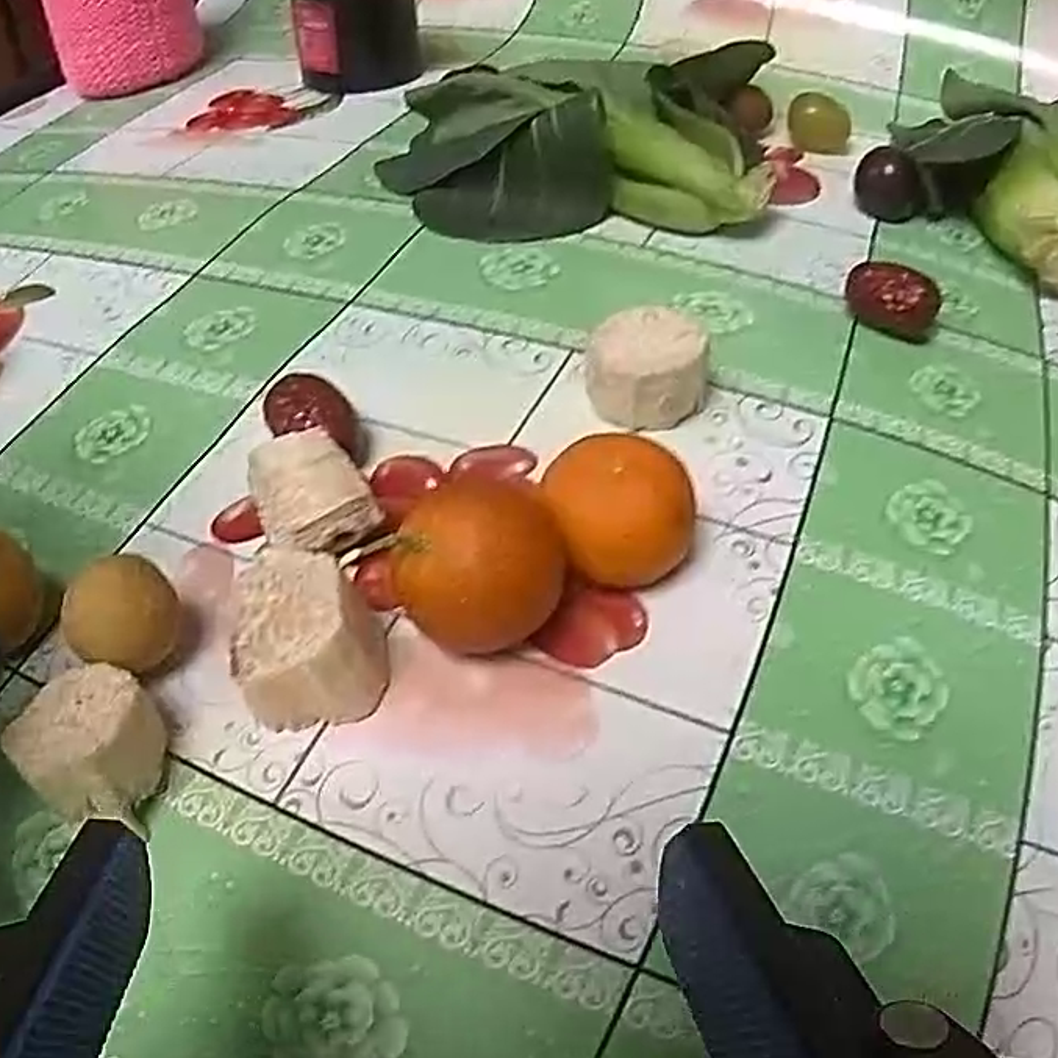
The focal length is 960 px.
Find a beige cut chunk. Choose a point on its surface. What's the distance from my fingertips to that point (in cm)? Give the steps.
Where the fingertips would meet: at (410, 851), depth ≈ 12.9 cm
Beige cut chunk: at (311, 643), depth ≈ 16.2 cm
Forward = object depth − fingertip depth = 16.2 − 12.9 = 3.3 cm
Right of the fingertips ≈ -1.6 cm
Down from the fingertips ≈ -2.7 cm
Distance = √(forward² + right² + down²) = √(3.3² + (-1.6)² + (-2.7)²) = 4.6 cm
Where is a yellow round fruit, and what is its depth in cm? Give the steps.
Position in the image: (121, 607)
Opposite edges: (65, 597), (182, 626)
Size in pixels = √((182 − 65)² + (626 − 597)²) = 121 px
Physical size ≈ 2.3 cm
Distance = focal length × physical size ÷ size in pixels = 960 × 2.3 ÷ 121 = 18.2 cm
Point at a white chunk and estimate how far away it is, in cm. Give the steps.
Position in the image: (650, 353)
Opposite edges: (586, 367), (707, 367)
Size in pixels = 707 − 586 = 121 px
Physical size ≈ 2.7 cm
Distance = focal length × physical size ÷ size in pixels = 960 × 2.7 ÷ 121 = 21.4 cm
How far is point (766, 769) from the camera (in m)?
0.16
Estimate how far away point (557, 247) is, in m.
0.27
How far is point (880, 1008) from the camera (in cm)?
7.5
